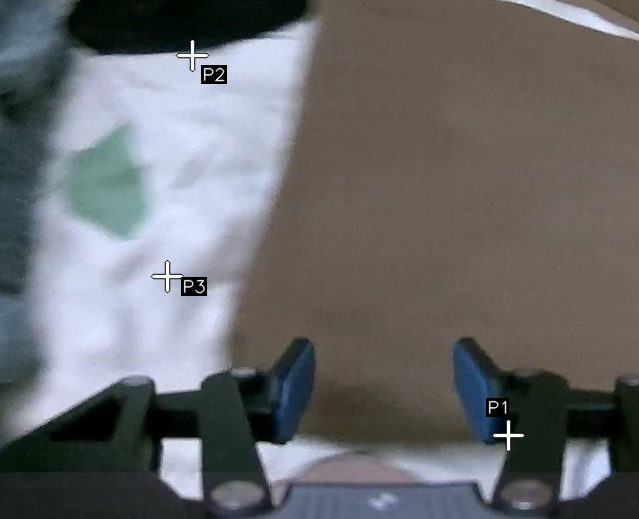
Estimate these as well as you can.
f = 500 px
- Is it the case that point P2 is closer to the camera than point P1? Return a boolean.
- false
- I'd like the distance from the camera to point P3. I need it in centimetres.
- 19.8 centimeters
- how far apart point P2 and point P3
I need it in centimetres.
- 16.4 centimeters
